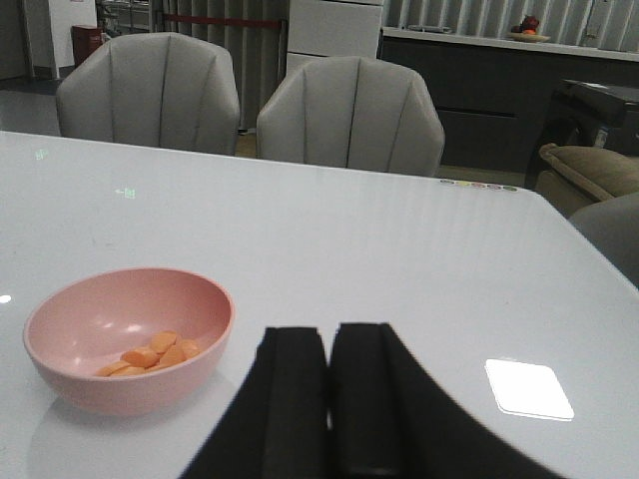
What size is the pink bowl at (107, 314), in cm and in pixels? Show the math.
Actual size ≈ 12.3 cm
Edge pixels: (24, 341), (226, 341)
Size in the image = 226 - 24 = 202 px
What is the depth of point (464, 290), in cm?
53.0
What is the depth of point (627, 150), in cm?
147.1
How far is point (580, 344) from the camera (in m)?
0.46
